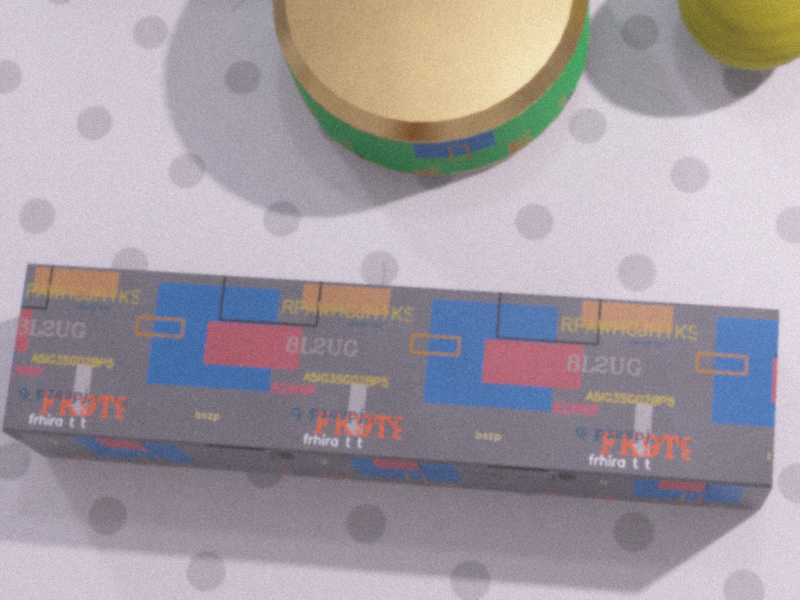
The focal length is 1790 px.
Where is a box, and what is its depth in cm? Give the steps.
Location: (398, 384)
Edge pixels: (12, 362), (775, 410)
Size in pixels = sqrt((775 - 12)^2 + (410 - 362)^2) = 765 px
Physical size ≈ 19.1 cm
Depth = focal length * physical size / size in pixels = 1790 * 19.1 / 765 = 44.7 cm
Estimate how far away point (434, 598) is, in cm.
46.8
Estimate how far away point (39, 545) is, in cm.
48.3
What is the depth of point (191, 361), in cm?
45.2
